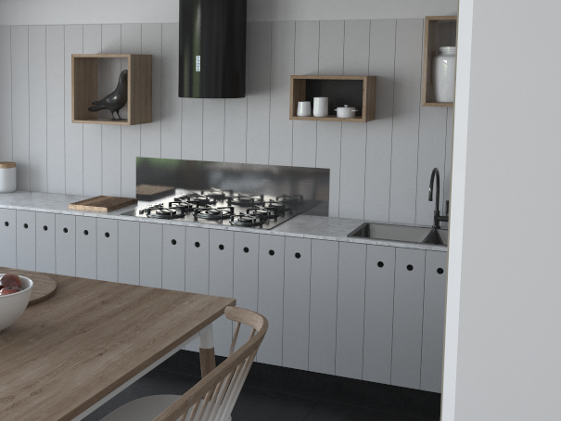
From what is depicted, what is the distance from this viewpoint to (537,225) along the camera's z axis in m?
1.15

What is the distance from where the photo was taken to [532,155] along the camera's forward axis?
3.74ft

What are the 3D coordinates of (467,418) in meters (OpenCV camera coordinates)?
(0.26, 0.29, 1.23)

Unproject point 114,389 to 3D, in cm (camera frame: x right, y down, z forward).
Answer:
(-48, 52, 240)

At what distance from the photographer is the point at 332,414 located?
443 centimetres

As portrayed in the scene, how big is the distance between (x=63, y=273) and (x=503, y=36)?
4.39 m

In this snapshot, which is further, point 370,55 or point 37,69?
point 37,69

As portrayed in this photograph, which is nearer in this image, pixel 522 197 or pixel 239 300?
pixel 522 197

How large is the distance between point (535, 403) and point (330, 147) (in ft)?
12.8

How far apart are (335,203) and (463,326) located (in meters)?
3.88

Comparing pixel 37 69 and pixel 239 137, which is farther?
pixel 37 69

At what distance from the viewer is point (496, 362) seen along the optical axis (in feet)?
3.94

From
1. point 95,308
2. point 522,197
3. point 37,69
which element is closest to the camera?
point 522,197

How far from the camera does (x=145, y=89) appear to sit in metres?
5.27

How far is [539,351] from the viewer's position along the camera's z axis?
1.18 meters

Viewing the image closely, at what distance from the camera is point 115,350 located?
265 centimetres

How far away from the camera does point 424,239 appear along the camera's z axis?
177 inches

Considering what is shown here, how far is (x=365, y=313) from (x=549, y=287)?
3395mm

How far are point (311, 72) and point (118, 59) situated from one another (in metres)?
1.36

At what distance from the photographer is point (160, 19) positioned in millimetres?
5274

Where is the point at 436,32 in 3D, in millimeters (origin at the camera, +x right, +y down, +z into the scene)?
(876, -1010, 4716)

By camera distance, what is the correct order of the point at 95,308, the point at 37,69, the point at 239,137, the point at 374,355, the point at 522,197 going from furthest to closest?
the point at 37,69
the point at 239,137
the point at 374,355
the point at 95,308
the point at 522,197

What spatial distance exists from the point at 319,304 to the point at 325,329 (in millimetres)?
141
